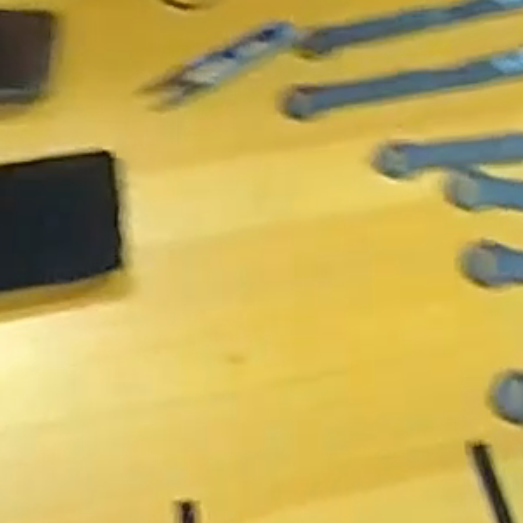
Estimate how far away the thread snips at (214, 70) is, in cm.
63.5
